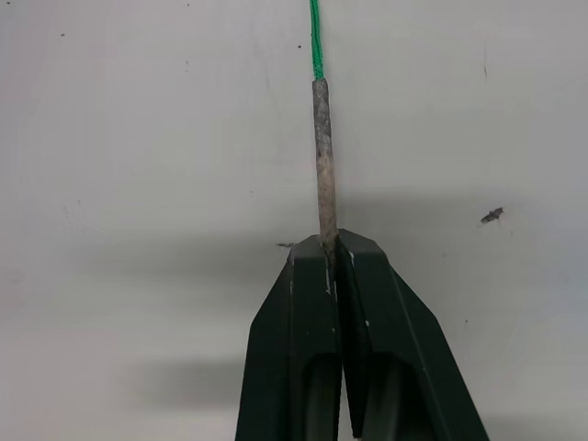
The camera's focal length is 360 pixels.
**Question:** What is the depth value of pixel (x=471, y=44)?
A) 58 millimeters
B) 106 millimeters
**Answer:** B) 106 millimeters

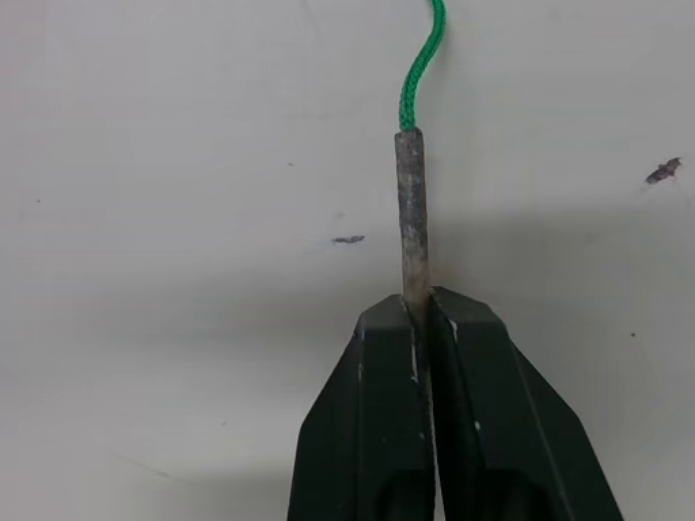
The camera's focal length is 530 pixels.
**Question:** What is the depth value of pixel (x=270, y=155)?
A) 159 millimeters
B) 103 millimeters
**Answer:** B) 103 millimeters

